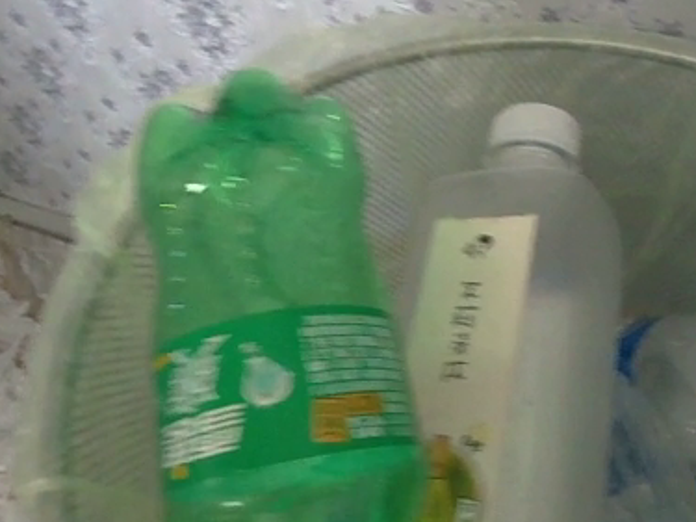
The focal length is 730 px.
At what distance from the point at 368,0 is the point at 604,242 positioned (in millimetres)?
204

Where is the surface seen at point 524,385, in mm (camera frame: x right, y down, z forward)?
(45, 32, 189)

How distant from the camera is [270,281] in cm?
16.4

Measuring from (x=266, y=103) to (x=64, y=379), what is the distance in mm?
94

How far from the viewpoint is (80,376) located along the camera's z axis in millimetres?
206

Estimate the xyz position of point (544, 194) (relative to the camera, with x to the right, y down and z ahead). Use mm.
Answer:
(60, -21, 221)

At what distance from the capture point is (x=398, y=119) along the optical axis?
29.4cm

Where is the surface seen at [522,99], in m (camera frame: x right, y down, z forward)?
(0.070, -0.066, 0.290)

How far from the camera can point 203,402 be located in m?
0.154

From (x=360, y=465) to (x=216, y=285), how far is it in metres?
0.050

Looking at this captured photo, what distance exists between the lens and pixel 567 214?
0.217 m

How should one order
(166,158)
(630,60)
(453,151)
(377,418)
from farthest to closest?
(453,151) → (630,60) → (166,158) → (377,418)

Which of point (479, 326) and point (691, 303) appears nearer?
point (479, 326)

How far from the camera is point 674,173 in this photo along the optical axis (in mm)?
280

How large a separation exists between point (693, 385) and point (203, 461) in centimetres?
19.4

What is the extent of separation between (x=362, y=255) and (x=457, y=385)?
0.045 meters

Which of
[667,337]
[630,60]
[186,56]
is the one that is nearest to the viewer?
[630,60]

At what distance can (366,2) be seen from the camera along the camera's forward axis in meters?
0.366

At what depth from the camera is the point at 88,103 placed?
544 millimetres

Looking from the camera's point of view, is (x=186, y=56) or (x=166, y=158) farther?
(x=186, y=56)

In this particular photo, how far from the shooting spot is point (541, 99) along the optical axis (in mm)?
289

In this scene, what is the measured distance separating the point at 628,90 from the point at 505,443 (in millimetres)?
156

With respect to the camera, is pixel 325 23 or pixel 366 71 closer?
pixel 366 71
